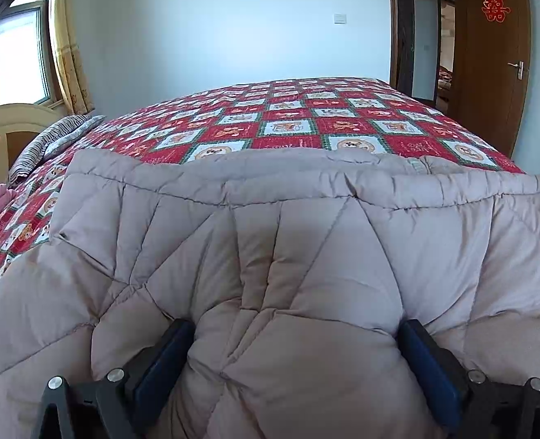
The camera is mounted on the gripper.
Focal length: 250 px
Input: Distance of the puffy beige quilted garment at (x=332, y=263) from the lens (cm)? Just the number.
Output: 10.3
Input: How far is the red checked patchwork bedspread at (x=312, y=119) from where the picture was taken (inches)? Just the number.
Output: 15.9
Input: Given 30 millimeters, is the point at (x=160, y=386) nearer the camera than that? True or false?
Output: False.
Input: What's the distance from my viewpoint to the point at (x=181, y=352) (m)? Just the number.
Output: 0.088
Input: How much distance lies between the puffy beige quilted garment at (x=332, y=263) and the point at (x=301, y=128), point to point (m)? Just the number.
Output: 0.314
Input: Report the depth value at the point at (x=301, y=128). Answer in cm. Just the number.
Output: 37.2
